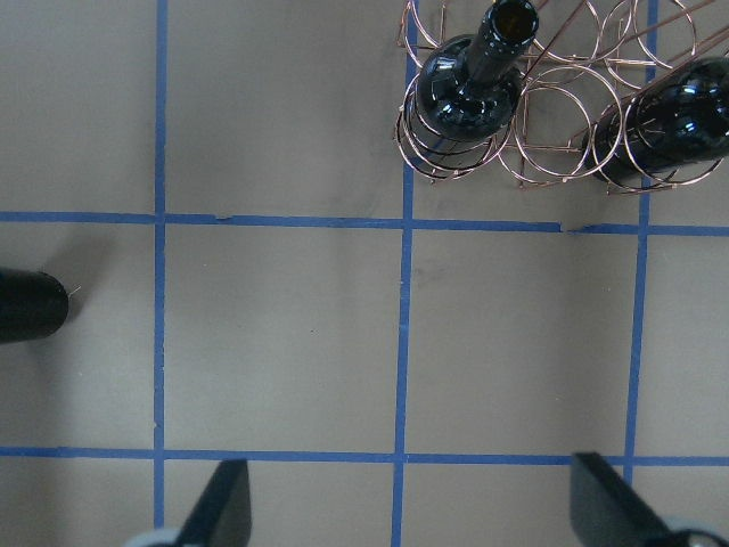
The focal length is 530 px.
**How far away from the viewer does the surface at 537,112 sit? Tell me briefly.**
52.2 cm or so.

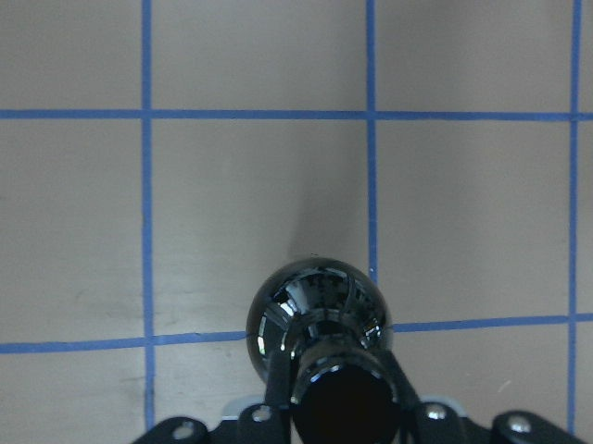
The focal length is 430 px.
**How far away from the viewer does the surface at 17,289 sit? Tell me briefly.**
43.8 cm or so.

